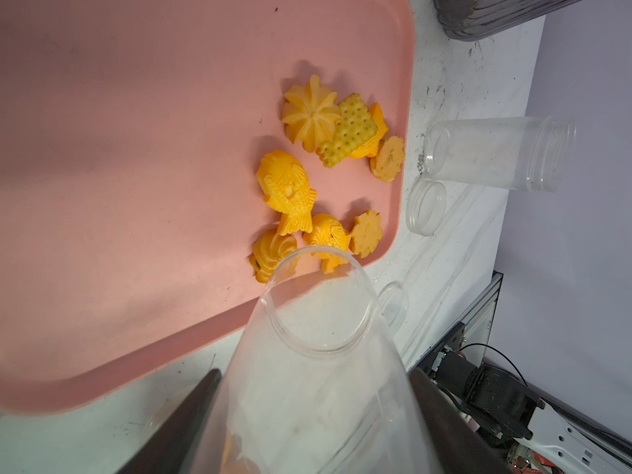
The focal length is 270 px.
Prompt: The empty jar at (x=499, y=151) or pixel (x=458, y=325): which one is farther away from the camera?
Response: Pixel (x=458, y=325)

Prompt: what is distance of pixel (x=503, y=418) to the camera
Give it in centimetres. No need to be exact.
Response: 39 cm

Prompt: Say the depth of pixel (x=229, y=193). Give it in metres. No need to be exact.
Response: 0.18 m

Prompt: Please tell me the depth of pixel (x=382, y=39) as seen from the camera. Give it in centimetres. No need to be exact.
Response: 22 cm

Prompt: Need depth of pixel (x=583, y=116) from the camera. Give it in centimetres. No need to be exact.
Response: 48 cm

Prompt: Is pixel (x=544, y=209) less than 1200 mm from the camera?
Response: Yes

